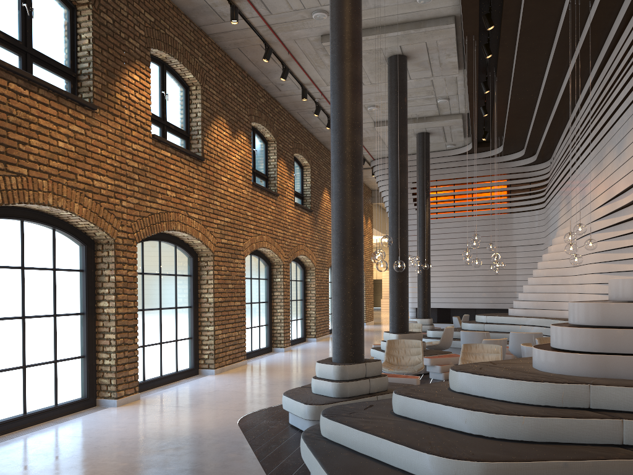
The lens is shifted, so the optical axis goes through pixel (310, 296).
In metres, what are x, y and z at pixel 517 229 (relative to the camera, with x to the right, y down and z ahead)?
(6.50, -2.10, 17.13)

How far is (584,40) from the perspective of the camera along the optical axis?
851cm

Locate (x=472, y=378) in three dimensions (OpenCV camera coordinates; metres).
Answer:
(1.22, 0.62, 4.09)

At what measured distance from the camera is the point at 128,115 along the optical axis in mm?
7572

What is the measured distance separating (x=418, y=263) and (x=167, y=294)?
7.45 meters

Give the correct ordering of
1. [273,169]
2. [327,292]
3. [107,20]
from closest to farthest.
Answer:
[107,20] → [273,169] → [327,292]

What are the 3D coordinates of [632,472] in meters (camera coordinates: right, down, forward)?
(1.87, 1.03, 3.17)

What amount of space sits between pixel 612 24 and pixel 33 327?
29.5 ft

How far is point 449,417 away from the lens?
381 cm

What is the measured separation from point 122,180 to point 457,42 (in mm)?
6770

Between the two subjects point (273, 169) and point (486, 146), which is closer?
point (273, 169)

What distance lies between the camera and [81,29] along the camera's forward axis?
22.6 ft

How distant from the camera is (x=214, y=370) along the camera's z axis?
1000 centimetres

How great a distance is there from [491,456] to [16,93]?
5758 millimetres

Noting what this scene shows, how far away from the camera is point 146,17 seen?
8017mm

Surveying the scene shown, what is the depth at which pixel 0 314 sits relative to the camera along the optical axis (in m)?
5.97

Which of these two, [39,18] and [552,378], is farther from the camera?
[39,18]

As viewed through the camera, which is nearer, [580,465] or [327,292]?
[580,465]

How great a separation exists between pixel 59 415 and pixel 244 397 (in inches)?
95.8

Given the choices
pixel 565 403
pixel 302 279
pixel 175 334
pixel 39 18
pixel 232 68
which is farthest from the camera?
pixel 302 279

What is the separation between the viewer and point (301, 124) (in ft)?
49.4

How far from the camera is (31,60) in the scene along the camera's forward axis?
20.5 ft

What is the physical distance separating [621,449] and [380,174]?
16702 millimetres
